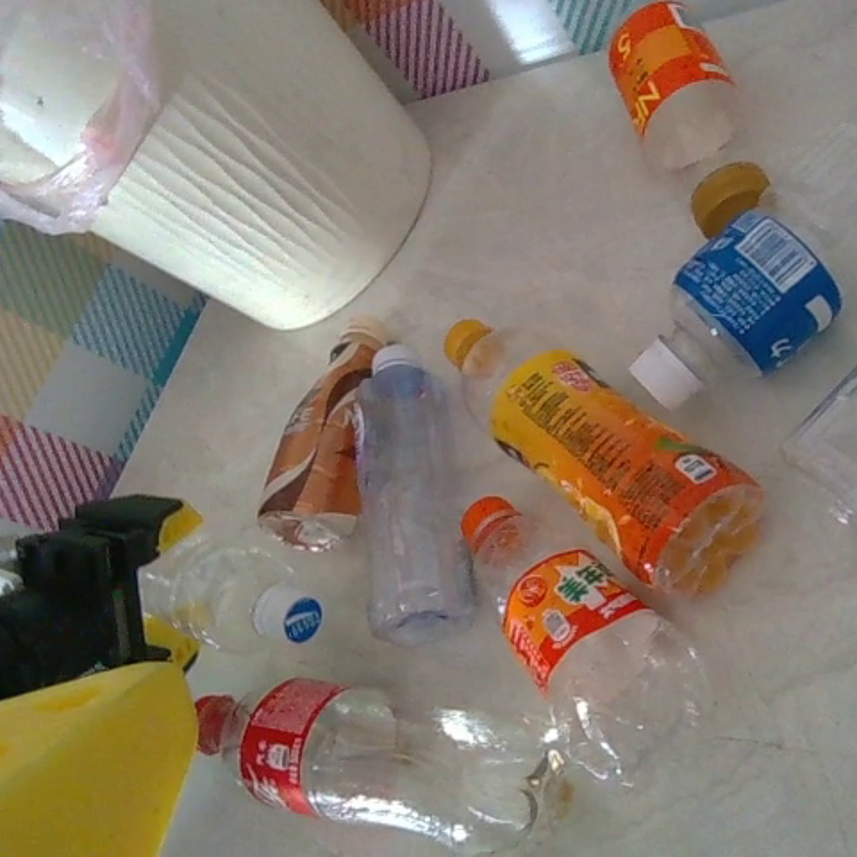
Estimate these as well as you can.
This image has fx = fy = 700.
Quick one: tapping the yellow-orange bottle located at (673, 507) to move it farther from the blue bottle located at (420, 557). left or right side, as seen in the image?

Left.

To increase the gap between the blue bottle located at (420, 557) and the yellow-orange bottle located at (673, 507) by moving only the blue bottle located at (420, 557), do I sweep it right or left in the image?

Left.

